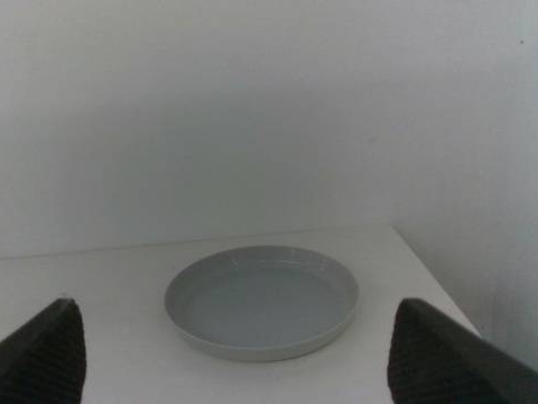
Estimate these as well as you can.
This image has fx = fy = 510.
- the light grey bowl @ (261, 301) range from camera (inches): 20
- TCP lateral offset to the light grey bowl @ (261, 301) (inches; positive means right): +2
